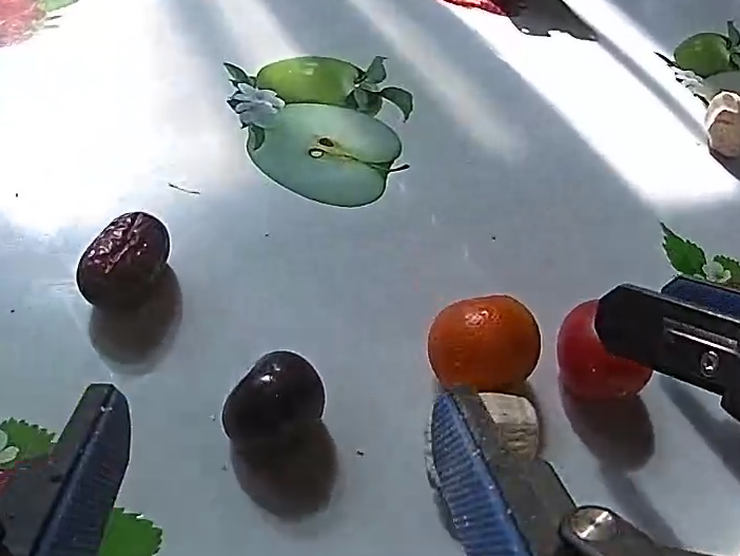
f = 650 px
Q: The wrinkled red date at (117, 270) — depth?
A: Approx. 17.1 cm.
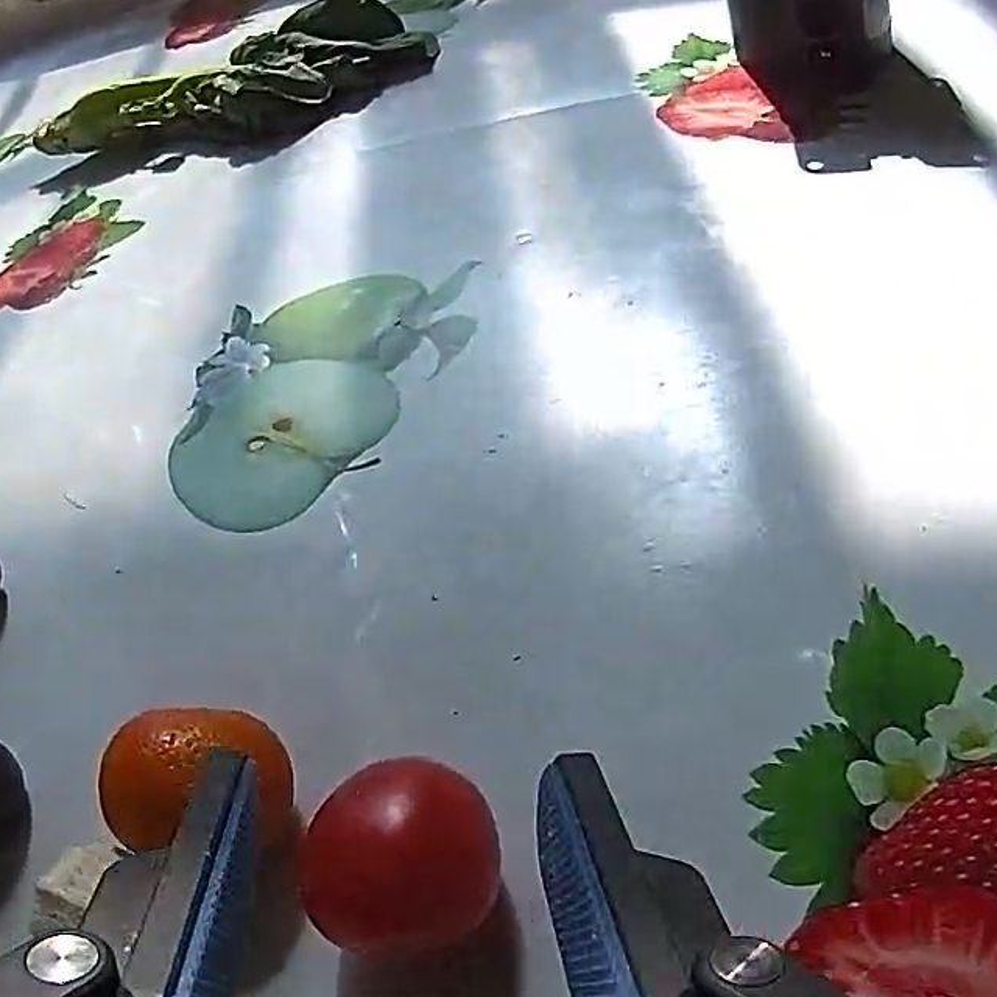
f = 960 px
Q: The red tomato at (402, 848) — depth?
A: Approx. 12.5 cm.
